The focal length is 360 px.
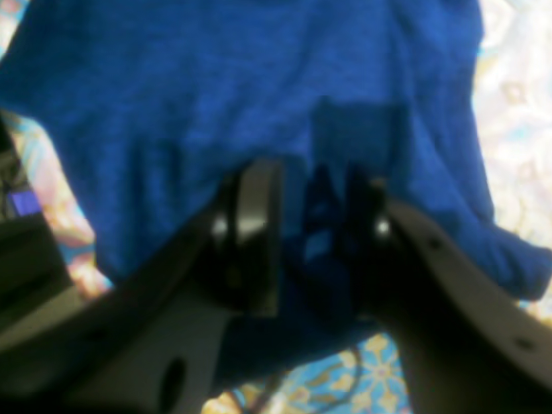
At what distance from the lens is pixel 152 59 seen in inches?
5.22

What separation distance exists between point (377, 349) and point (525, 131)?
15.1 cm

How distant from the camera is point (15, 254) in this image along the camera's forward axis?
0.235 m

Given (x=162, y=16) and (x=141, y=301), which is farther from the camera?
(x=162, y=16)

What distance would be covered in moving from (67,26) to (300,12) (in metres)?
0.083

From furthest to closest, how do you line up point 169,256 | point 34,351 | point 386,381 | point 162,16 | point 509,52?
point 386,381, point 509,52, point 162,16, point 169,256, point 34,351

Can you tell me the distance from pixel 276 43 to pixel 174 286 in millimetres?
105

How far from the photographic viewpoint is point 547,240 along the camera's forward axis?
0.200 meters

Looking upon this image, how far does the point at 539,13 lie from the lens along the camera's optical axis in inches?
6.94

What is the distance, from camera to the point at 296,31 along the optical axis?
0.140 metres

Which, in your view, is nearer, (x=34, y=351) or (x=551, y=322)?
(x=34, y=351)

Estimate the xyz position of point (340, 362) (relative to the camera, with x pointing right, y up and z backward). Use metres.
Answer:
(0.040, -0.094, -0.218)

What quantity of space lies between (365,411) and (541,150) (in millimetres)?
188

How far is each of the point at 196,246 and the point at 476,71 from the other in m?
0.176

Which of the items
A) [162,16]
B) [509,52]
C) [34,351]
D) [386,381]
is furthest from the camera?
[386,381]

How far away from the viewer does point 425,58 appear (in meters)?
0.151

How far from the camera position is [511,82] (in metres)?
0.183

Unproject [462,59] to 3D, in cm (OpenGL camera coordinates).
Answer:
(8.6, 6.8, -15.9)

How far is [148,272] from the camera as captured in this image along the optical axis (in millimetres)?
78

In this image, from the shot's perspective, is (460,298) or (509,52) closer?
(460,298)

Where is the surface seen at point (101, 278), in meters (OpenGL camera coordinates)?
(-0.094, -0.039, -0.206)

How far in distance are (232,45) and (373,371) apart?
0.642 feet

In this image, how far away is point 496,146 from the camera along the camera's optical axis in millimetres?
190
